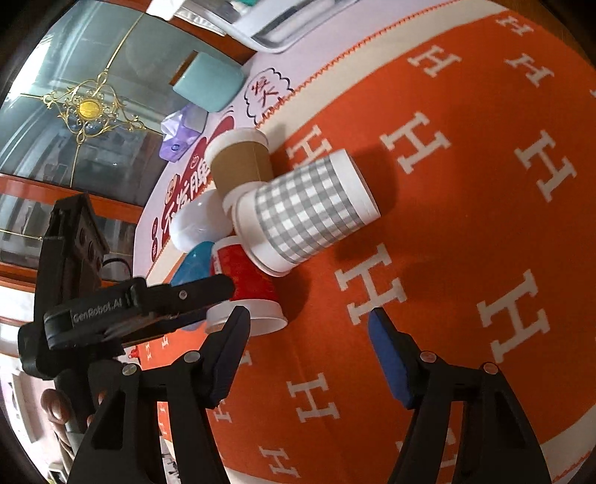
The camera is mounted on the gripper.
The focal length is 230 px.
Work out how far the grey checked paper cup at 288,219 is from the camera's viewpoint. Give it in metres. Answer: 0.14 m.
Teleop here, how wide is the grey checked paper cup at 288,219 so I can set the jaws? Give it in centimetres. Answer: 6 cm.
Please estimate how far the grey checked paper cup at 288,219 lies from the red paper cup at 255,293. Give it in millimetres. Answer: 66 mm.
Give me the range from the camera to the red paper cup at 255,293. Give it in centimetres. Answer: 17 cm.
